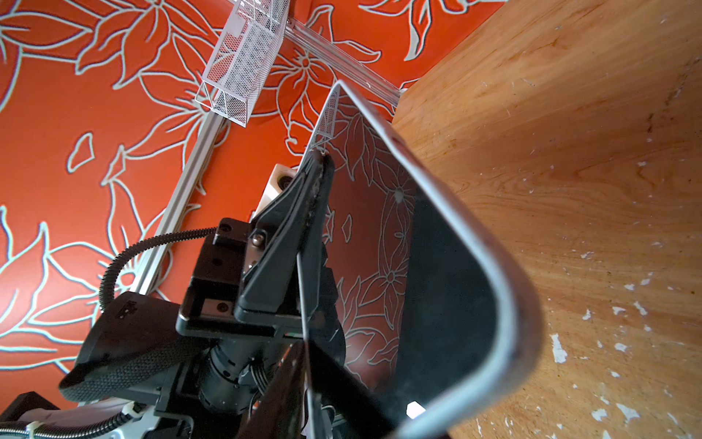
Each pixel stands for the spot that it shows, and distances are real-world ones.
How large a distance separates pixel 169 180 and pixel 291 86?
378 mm

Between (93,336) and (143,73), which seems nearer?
(93,336)

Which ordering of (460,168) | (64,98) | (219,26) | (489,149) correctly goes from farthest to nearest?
1. (219,26)
2. (64,98)
3. (460,168)
4. (489,149)

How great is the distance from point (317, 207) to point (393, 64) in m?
0.69

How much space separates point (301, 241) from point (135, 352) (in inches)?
5.64

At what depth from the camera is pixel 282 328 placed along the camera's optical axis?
0.14 m

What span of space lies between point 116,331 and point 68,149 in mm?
574

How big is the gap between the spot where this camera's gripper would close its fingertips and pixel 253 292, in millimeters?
55

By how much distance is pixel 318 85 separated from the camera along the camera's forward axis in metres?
0.70

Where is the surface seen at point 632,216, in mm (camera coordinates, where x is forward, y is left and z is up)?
(184, -216, -3)

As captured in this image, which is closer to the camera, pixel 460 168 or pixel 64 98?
pixel 460 168

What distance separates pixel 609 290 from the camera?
18.0 centimetres

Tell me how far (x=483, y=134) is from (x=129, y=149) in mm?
700

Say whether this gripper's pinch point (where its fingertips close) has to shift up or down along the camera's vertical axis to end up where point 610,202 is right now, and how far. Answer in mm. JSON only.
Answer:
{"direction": "up", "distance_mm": 58}

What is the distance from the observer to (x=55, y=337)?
1.603ft

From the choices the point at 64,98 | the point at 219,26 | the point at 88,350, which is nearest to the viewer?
the point at 88,350

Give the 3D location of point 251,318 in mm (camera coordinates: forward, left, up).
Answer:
(129, 48, -52)

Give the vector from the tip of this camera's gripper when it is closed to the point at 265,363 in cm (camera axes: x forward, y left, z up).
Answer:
(7.0, 5.1, -4.4)

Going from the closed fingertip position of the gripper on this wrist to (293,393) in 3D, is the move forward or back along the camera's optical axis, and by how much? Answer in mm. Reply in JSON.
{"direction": "back", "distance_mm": 26}

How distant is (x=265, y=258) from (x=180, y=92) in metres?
0.64

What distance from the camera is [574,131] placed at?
0.797ft

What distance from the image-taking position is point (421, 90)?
61.1cm

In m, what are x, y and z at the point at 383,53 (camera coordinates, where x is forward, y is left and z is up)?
(0.654, -0.108, 0.395)

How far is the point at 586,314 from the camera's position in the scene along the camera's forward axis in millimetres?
187

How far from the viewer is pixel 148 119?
556 millimetres

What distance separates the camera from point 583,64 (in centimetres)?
25.9
